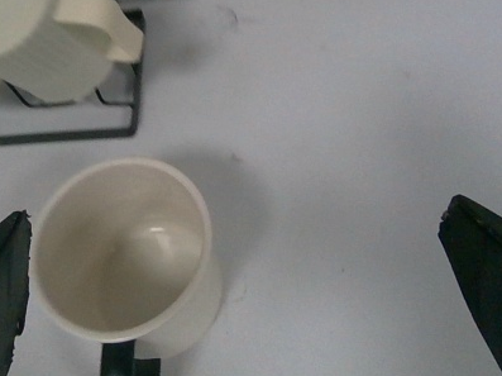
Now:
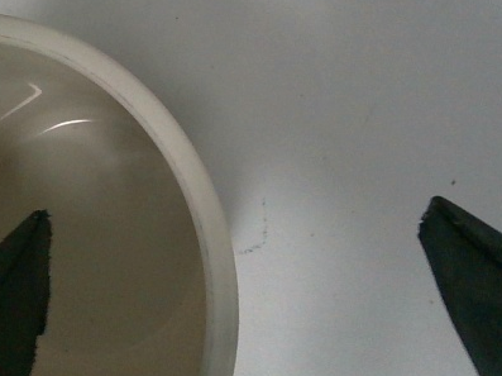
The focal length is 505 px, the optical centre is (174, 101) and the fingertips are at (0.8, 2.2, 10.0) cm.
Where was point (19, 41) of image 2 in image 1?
[152, 164]
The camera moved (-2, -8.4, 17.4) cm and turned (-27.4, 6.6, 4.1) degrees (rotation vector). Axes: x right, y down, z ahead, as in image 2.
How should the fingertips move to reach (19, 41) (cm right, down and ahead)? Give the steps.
In image 1: (152, 164)
Lens distortion: small
Without the rotation = (152, 164) rotated by (27.4, -6.6, -4.1) degrees = (85, -83)
Shift in y = -83 - 41 = -124 px
Pixels from centre = -83 - 101 = -184 px
Depth = (focal length * move down - pixels from centre * move ahead) / shift = (505 * (-8.4) - (-184) * 17.4) / (-124) = (-4242 - (-3201.6)) / (-124) = -1040.4 / (-124) = 8.4 cm
Right of the camera = (x - centre x) * depth / focal length = (19 - 174) * 8.4 / 505 = -2.6 cm
Down from the camera = (y - centre y) * depth / focal length = (41 - 101) * 8.4 / 505 = -1.0 cm
Offset = (right, down, depth) - fingertips = (-2.6, -1.0, 8.4) - (0.8, 2.2, 10.0) = (-3.4, -3.2, -1.6) cm
If I closed now, would that point be between the fingertips? no
